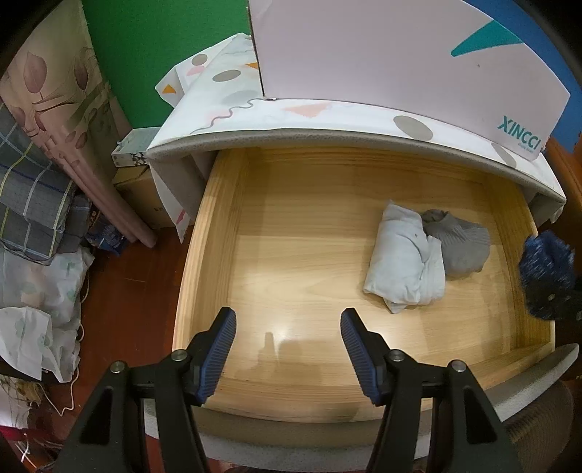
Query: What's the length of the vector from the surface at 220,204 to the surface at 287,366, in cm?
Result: Around 17.0 cm.
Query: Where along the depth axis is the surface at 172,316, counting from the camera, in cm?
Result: 54.1 cm or so.
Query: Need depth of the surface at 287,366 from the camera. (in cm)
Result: 19.7 cm or so.
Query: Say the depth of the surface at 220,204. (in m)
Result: 0.205 m.
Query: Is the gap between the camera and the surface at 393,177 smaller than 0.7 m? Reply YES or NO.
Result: YES
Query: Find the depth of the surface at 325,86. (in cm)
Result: 13.2 cm, roughly.
